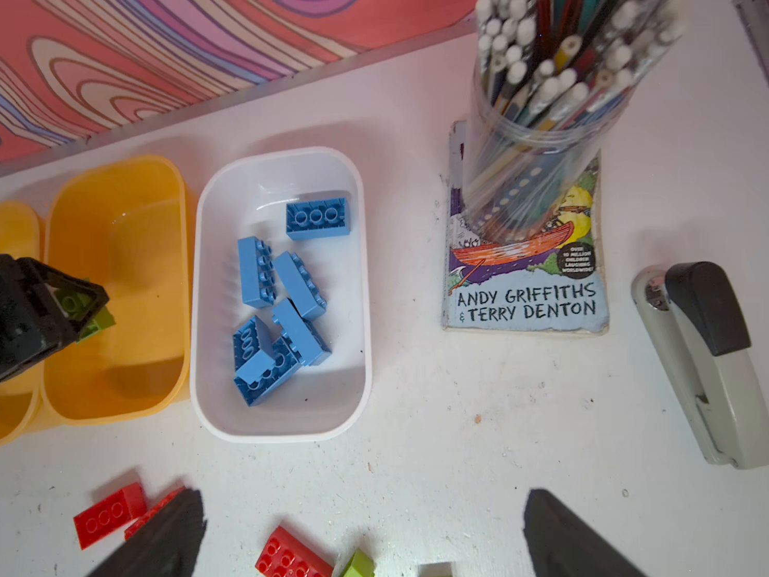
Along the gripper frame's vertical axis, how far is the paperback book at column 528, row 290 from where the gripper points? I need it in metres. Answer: It's 0.037 metres down.
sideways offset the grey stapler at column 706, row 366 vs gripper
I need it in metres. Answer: Close to 0.265 metres right.
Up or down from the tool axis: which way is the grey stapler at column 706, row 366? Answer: Move the gripper down.
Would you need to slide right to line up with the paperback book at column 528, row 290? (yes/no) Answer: yes
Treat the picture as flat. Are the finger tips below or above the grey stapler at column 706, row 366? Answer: In the picture, the finger tips are below the grey stapler at column 706, row 366.
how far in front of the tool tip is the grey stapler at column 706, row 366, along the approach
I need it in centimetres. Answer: Still 15.3 centimetres.
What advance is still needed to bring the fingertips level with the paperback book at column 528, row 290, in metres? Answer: The paperback book at column 528, row 290 is 0.219 metres ahead.
